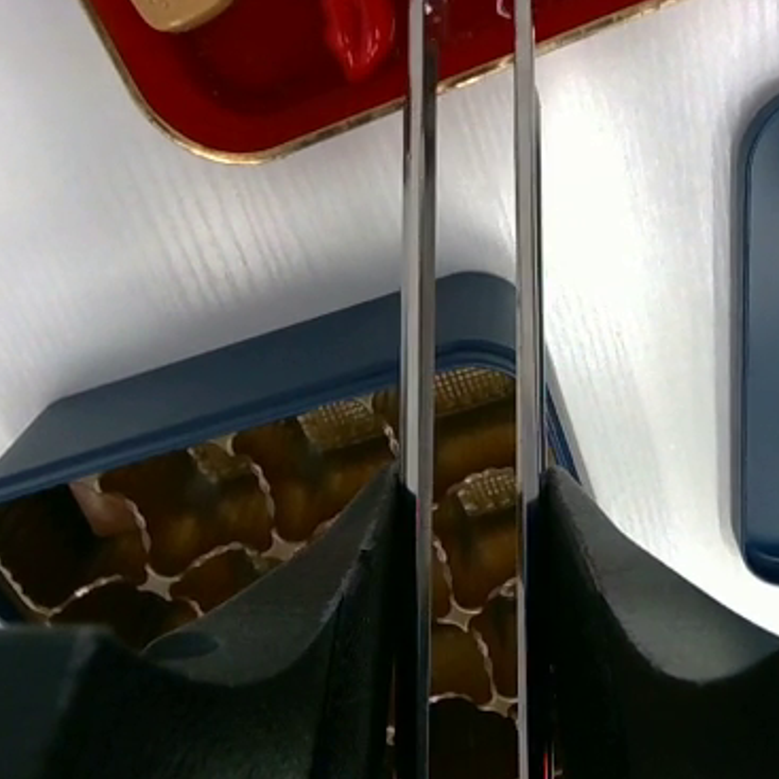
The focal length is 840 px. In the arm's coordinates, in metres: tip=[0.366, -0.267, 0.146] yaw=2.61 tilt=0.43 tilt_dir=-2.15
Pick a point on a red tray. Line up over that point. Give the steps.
Red tray: at (245, 88)
Spot straight below the gripper: (467, 310)
Error right in the image: about -0.062 m
Error up in the image: about 0.055 m
Image right, in the arm's axes = (cos(yaw), sin(yaw)) = (cos(2.61), sin(2.61)) = (-0.862, 0.507)
Image up, in the arm's axes = (-sin(yaw), cos(yaw)) = (-0.507, -0.862)
Move = error right * image right + error up * image up = -0.062 * (-0.862, 0.507) + 0.055 * (-0.507, -0.862) = (0.026, -0.079) m
New position = tip + move = (0.366, -0.267) + (0.026, -0.079) = (0.392, -0.346) m
Length of the move = sqrt(0.026^2 + (-0.079)^2) = 0.083 m
Lined up to begin with (within 0.02 m)? 0.083 >= 0.02, so no
